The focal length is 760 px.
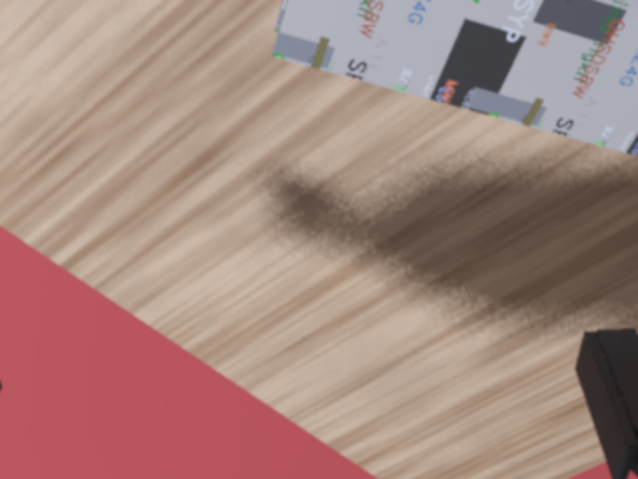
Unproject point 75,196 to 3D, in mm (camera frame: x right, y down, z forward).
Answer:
(-77, -14, 247)

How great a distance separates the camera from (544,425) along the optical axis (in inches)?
12.90

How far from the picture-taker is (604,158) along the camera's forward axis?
0.237m

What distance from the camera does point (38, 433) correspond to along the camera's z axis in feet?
1.091

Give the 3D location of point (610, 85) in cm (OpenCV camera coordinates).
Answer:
(8.0, -4.2, 20.3)

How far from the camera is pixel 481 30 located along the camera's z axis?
19.2 cm

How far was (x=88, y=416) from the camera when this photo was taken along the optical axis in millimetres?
326

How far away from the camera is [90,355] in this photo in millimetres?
301

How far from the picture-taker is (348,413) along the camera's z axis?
1.054 feet

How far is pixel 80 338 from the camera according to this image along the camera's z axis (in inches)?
11.60

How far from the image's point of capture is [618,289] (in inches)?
10.82
